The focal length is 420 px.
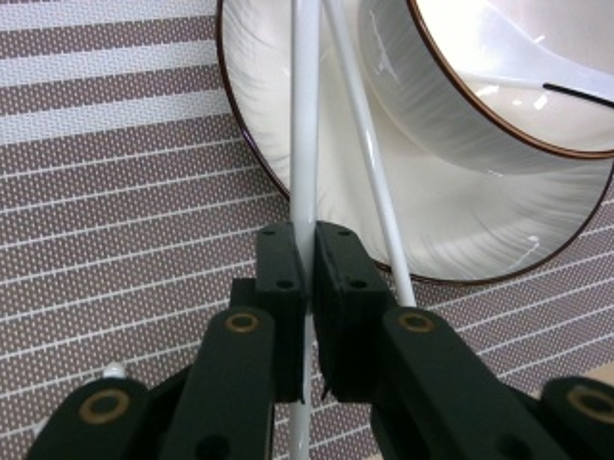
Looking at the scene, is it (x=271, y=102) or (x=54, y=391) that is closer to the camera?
(x=54, y=391)

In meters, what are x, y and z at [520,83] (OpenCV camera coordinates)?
(0.079, -0.055, 0.162)

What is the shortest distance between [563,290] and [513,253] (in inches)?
2.44

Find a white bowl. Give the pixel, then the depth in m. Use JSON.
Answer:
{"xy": [440, 106], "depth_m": 0.128}

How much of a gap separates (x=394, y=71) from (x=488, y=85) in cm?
5.6

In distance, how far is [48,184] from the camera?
0.488 ft

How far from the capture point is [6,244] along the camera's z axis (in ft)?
0.464

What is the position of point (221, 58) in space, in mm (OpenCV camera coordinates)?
(-30, -60, 143)

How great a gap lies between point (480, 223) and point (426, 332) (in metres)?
0.137

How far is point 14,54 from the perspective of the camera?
15.1 cm

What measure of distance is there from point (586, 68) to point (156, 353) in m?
0.186

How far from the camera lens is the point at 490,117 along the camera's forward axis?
0.121 metres

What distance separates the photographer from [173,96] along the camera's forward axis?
169 millimetres

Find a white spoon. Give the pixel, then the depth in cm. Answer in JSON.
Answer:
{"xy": [555, 66], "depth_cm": 16.0}

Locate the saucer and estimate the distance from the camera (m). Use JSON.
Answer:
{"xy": [476, 230], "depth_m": 0.190}

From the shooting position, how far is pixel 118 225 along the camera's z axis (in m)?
0.155

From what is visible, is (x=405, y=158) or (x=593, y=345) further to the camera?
(x=593, y=345)

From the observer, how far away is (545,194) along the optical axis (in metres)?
0.198

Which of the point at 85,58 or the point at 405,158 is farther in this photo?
the point at 405,158

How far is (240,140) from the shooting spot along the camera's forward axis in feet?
0.577
